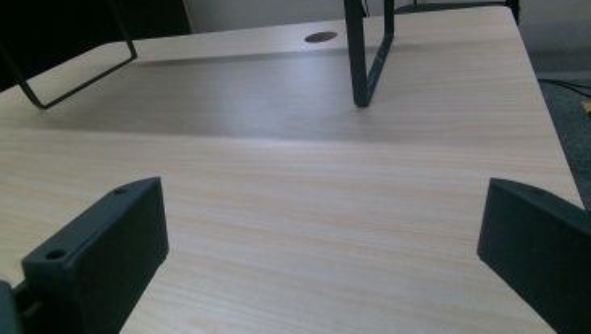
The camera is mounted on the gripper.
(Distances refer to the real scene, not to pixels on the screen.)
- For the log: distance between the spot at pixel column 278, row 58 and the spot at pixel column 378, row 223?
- ~320 millimetres
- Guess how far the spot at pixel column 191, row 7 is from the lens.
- ~2052 millimetres
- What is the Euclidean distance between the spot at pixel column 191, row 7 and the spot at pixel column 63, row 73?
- ~1656 millimetres
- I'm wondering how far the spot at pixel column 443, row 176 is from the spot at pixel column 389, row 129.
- ~64 millimetres
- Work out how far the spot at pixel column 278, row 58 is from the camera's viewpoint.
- ~451 millimetres
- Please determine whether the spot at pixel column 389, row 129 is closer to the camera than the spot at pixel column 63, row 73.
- yes
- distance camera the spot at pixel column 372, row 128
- ~268 millimetres
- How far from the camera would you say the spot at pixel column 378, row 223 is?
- ~186 millimetres
